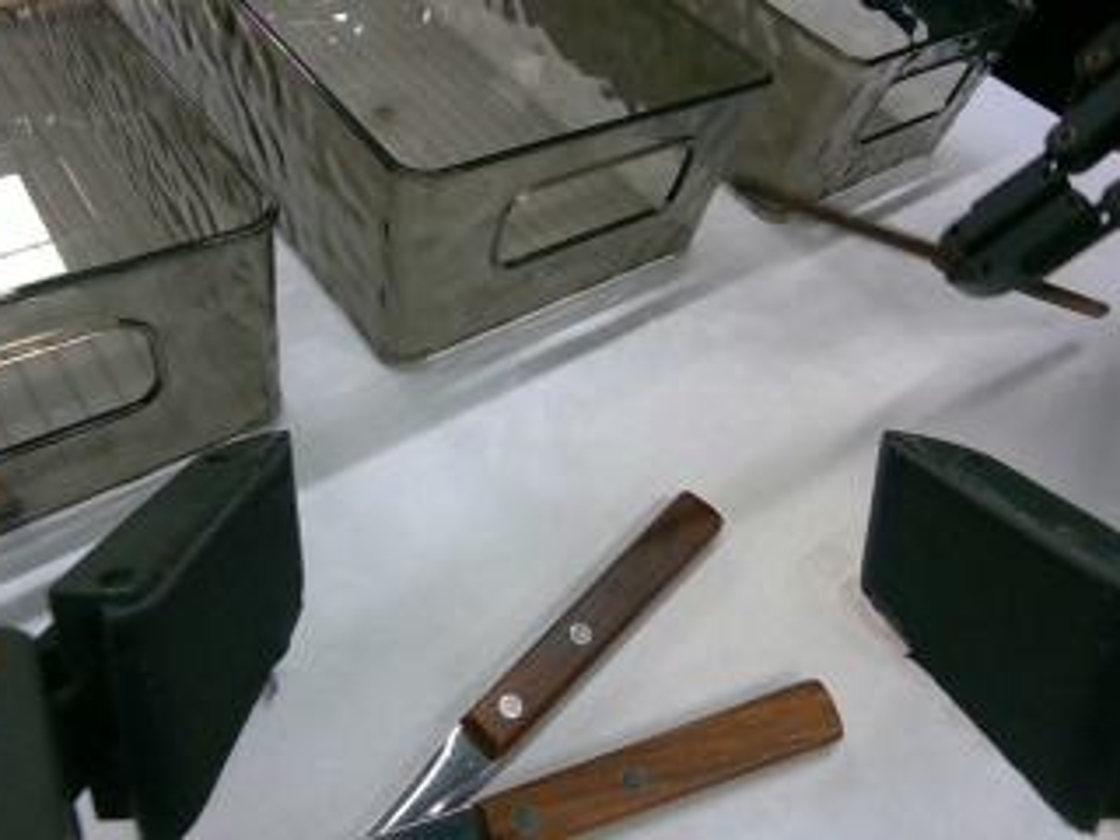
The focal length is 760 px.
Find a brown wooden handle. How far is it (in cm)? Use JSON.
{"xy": [785, 726], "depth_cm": 19.2}
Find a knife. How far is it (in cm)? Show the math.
Position in the image: (593, 621)
Edge pixels: (524, 656), (565, 694)
Size in the image = sqrt((565 - 524)^2 + (694 - 656)^2) = 56 px
True size: about 1.4 cm
Depth = focal length * true size / size in the image = 760 * 1.4 / 56 = 19.0 cm
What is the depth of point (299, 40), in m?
0.36
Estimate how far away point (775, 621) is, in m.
0.22
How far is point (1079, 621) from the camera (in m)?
0.07
